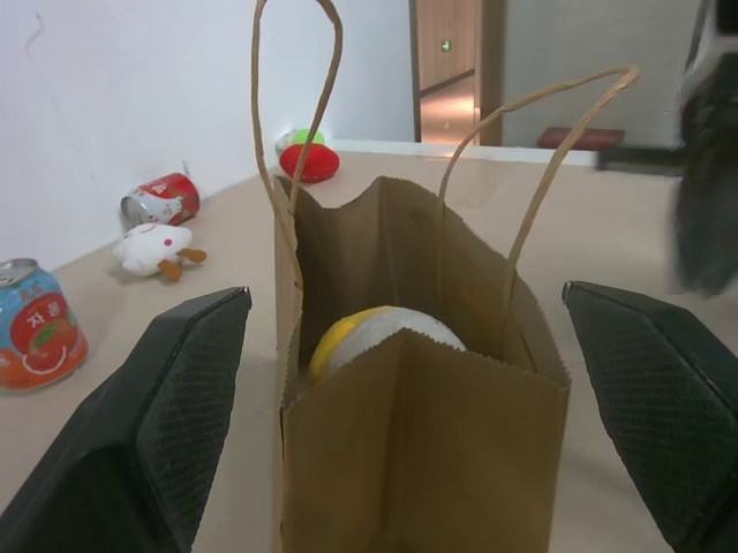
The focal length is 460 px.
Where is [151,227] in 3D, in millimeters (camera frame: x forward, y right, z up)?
(511, -244, 57)

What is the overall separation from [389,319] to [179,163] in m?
0.59

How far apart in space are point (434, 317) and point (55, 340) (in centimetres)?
30.6

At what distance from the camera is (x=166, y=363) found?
65mm

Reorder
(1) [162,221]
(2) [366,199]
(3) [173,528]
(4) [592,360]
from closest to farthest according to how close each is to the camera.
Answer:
(3) [173,528], (4) [592,360], (2) [366,199], (1) [162,221]

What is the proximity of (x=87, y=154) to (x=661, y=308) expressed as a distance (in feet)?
2.13

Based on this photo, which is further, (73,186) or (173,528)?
(73,186)

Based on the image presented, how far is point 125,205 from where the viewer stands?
0.60 meters

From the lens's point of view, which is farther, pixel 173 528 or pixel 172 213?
pixel 172 213

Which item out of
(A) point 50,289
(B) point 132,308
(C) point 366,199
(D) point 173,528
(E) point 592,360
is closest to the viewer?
(D) point 173,528

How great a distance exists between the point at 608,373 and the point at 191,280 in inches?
18.38

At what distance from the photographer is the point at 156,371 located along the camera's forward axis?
6.4cm

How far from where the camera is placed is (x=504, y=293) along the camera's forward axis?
0.524 ft

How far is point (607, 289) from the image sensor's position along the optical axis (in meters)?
0.09

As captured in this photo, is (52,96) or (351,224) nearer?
(351,224)

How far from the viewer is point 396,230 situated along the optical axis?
10.55 inches

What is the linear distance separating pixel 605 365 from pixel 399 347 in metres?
0.06

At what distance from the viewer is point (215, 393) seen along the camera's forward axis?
79 mm

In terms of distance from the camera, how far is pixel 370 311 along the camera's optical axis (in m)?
0.21

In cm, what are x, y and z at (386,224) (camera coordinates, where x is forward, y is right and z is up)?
(27.2, 1.1, 3.2)

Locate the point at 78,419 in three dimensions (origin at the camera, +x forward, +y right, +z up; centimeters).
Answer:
(5.9, -3.8, -1.9)

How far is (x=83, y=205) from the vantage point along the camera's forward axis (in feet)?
1.86

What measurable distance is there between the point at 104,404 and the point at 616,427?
0.08m
